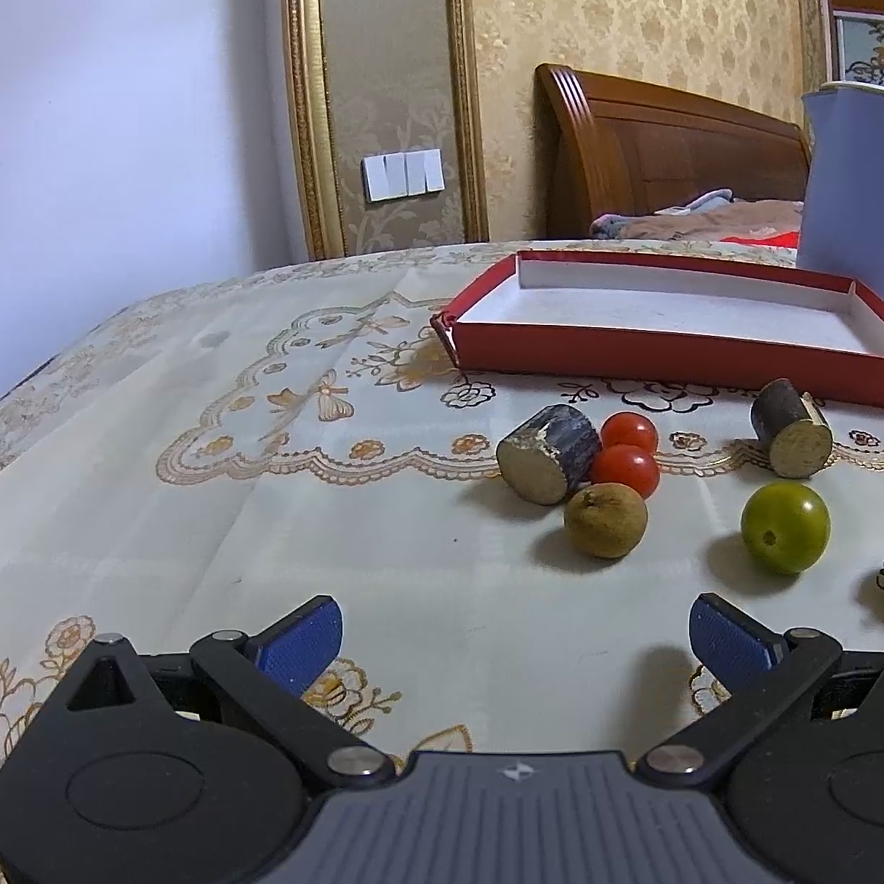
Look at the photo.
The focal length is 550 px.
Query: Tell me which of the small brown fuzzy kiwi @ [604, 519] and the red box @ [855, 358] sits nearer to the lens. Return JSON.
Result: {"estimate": "small brown fuzzy kiwi"}
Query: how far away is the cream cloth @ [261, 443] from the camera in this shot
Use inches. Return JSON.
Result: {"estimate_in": 11.1}
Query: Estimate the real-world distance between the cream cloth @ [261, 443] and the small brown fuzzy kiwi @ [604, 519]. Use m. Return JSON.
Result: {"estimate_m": 0.200}
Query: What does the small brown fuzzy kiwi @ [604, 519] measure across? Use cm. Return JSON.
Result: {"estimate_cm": 3.0}
